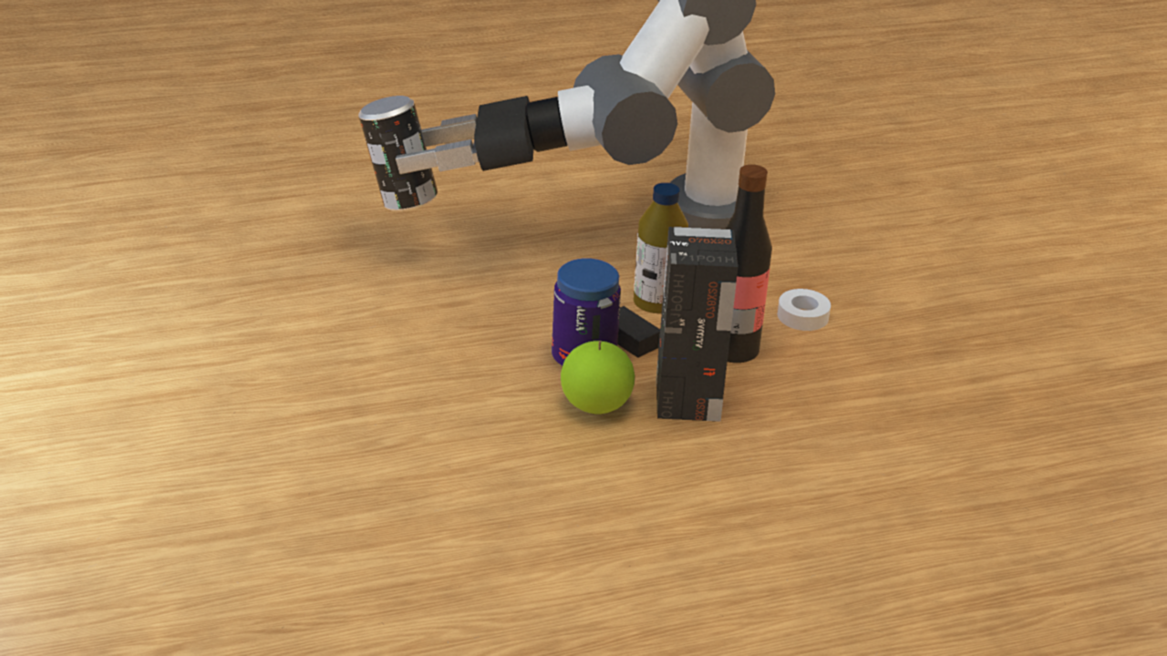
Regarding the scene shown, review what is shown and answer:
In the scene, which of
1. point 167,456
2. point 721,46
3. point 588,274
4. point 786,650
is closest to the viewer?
point 786,650

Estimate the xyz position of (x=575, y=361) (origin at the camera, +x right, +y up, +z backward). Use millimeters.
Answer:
(-8, -35, -1802)

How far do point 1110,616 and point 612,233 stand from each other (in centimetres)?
81.3

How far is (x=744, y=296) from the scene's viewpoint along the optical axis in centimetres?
187.5

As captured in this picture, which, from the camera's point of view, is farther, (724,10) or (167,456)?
(724,10)

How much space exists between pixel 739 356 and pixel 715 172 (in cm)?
30.4

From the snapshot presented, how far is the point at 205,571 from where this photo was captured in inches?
63.10

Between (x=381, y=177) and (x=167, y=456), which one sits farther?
(x=381, y=177)

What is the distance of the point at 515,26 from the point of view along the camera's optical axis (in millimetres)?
2656

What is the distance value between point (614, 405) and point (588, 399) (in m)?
0.031

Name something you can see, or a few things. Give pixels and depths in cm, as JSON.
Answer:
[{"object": "bottle", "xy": [655, 246], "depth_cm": 195.2}, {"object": "jar", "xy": [584, 306], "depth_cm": 184.1}]

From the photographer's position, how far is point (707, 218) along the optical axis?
2131mm

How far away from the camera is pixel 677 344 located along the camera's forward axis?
1.777m

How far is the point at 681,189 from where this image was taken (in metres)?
2.181

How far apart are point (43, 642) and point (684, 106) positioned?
4.195 feet

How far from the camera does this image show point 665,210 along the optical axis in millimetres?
1939

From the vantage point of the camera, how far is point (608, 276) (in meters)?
1.857

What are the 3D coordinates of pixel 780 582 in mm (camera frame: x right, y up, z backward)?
(189, -244, -1626)
